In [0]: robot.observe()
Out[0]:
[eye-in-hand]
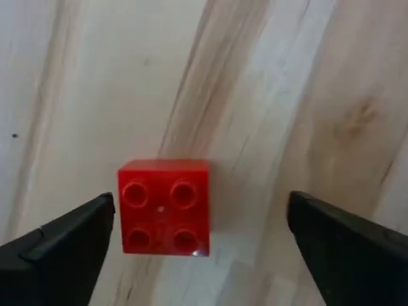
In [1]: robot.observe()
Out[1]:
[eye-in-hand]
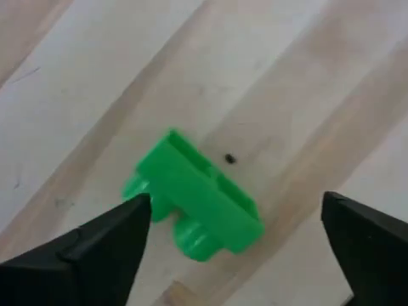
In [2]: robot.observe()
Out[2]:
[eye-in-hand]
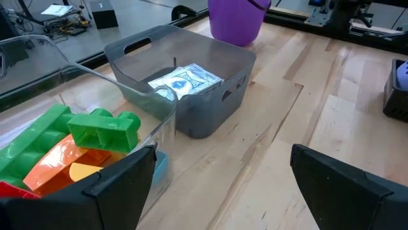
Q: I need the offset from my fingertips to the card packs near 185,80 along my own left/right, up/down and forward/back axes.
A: 41 mm to the left, 2 mm up and 208 mm forward
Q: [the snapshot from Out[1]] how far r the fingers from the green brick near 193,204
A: 19 mm
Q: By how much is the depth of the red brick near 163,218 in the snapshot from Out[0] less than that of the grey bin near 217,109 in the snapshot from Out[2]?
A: 176 mm
